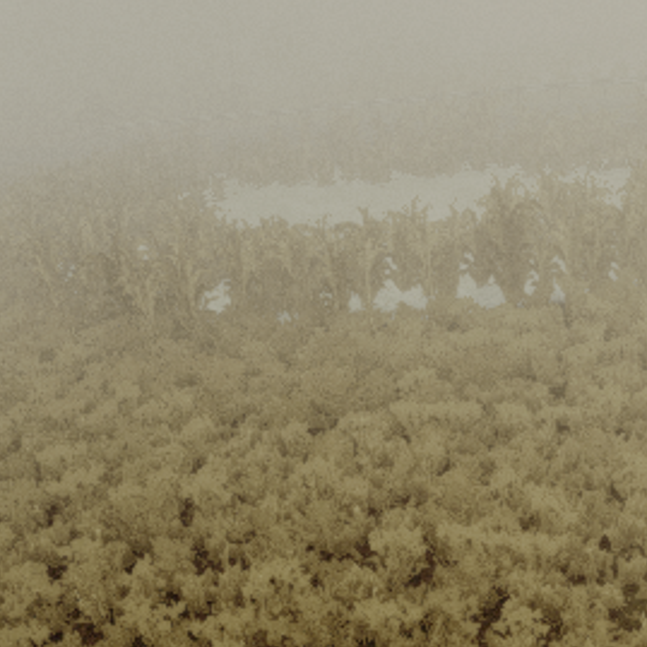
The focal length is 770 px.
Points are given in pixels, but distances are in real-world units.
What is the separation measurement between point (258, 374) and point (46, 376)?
11.9 feet

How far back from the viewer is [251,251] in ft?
51.0

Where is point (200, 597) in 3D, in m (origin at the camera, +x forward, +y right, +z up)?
(7.21, -1.18, -2.66)

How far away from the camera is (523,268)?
553 inches

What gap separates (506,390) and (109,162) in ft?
75.9

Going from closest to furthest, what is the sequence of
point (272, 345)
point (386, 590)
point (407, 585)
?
point (386, 590) < point (407, 585) < point (272, 345)

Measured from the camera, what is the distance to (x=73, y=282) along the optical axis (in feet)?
57.5

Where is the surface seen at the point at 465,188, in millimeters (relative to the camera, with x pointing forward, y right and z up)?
(26647, 4862, 4434)

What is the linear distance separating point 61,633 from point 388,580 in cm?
329

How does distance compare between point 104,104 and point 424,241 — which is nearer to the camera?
point 424,241

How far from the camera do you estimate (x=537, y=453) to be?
8.19 metres

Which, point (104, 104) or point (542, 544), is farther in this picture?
point (104, 104)

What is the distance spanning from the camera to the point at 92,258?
48.2 ft

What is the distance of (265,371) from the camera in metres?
11.8

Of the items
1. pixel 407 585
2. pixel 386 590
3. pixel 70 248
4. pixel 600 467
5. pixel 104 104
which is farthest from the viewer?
pixel 104 104

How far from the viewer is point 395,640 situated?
6341mm

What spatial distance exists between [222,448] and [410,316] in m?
4.86

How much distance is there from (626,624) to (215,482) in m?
4.64

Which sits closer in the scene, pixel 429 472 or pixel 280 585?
pixel 280 585
